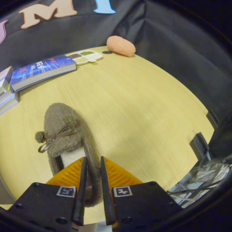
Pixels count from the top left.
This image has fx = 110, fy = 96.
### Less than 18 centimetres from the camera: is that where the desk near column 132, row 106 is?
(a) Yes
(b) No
b

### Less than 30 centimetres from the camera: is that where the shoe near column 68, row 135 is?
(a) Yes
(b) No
a

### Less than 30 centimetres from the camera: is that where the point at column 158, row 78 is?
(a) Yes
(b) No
b

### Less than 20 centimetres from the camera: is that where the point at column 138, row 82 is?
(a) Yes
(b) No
b

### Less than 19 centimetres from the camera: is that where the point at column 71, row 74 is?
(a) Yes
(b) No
b

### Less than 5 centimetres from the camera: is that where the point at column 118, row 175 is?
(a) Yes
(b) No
b

